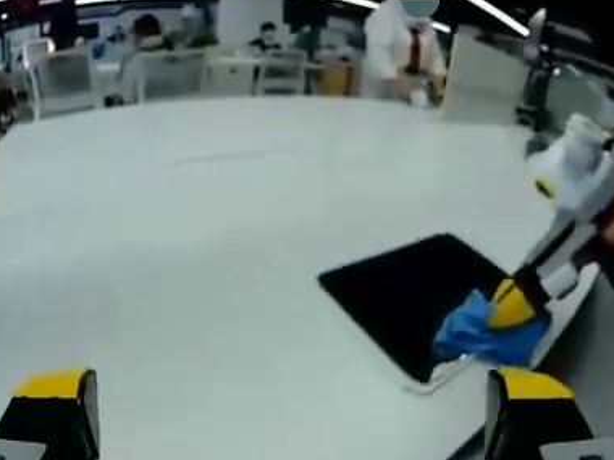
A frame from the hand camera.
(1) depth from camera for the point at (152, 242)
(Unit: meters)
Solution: 0.368 m
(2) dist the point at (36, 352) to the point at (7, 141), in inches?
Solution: 32.6 in
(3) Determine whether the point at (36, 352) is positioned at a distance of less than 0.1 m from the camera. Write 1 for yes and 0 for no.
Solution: 0
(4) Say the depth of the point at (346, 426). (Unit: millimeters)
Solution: 213 mm
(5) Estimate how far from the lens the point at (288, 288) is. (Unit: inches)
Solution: 13.2 in
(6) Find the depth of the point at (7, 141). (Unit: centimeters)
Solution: 65.7 cm
